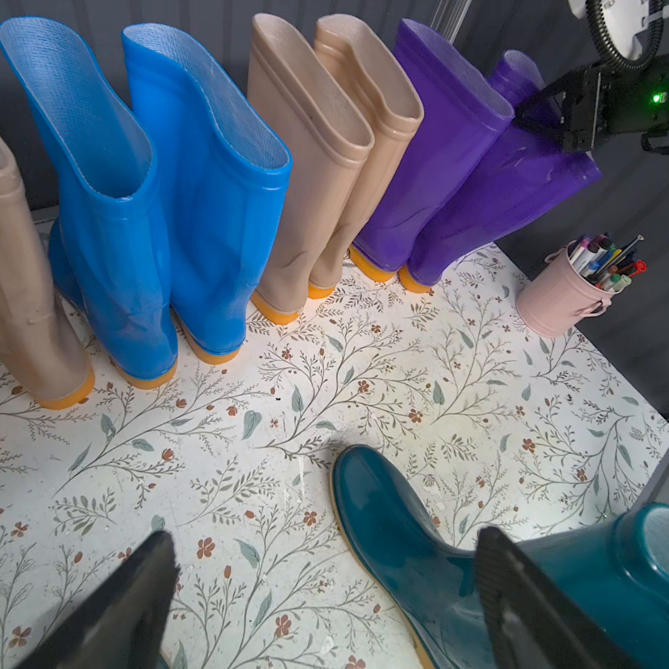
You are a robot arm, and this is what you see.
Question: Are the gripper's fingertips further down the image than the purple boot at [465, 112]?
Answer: yes

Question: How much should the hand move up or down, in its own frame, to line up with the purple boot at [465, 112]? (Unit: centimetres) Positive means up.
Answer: +10.3

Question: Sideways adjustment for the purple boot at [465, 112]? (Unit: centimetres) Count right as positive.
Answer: +14.2

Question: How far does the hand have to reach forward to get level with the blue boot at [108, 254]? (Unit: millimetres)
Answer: 166

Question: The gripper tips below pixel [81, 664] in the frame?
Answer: no

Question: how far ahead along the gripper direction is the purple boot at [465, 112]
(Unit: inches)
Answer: 14.2

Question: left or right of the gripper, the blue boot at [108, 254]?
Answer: left

